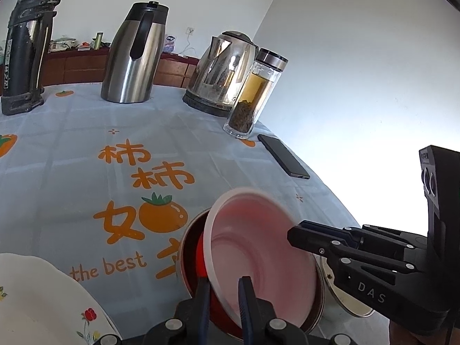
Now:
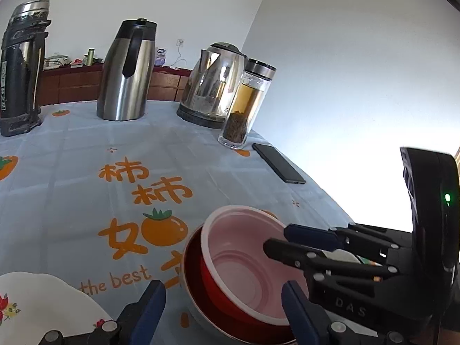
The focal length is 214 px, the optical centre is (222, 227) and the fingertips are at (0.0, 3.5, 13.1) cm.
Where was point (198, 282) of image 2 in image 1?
[196, 274]
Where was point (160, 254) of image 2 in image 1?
[157, 241]
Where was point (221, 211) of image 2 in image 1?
[231, 195]
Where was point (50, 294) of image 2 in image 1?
[39, 278]
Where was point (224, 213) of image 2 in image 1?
[234, 197]
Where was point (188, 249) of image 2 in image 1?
[186, 237]
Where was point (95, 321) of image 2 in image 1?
[83, 310]
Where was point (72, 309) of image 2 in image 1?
[61, 296]
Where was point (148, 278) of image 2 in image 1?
[143, 266]
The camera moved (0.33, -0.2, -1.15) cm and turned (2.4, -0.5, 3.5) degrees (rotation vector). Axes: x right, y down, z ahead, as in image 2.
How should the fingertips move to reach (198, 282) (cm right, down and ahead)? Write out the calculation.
In image 1: (196, 274)
Lens distortion: small
With the camera's turn undone = (196, 274) rotated by (-2.4, 0.5, -3.5) degrees = (201, 285)
Disparity in x = 201 − 198 = 3 px, too small to triangulate
Depth by eye ≈ 14.6 cm
Right of the camera = (x − centre x) × depth / focal length = (198 − 222) × 14.6 / 214 = -1.6 cm
Down from the camera = (y − centre y) × depth / focal length = (282 − 227) × 14.6 / 214 = 3.8 cm
Offset = (right, down, depth) − fingertips = (-1.6, 3.8, 14.6) − (0.0, 3.5, 13.1) = (-1.6, 0.3, 1.5) cm
If I closed now, would that point be between the fingertips? maybe
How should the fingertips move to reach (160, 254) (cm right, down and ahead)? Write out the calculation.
In image 1: (157, 241)
Lens distortion: small
With the camera's turn undone = (157, 241) rotated by (-2.4, 0.5, -3.5) degrees = (160, 254)
Disparity in x = 160 − 160 = 0 px, too small to triangulate
Depth by eye ≈ 22.1 cm
Right of the camera ≈ -6.6 cm
Down from the camera ≈ 2.8 cm
Offset = (right, down, depth) − fingertips = (-6.6, 2.8, 22.1) − (0.0, 3.5, 13.1) = (-6.6, -0.7, 9.0) cm
If I closed now, would that point be between the fingertips? no
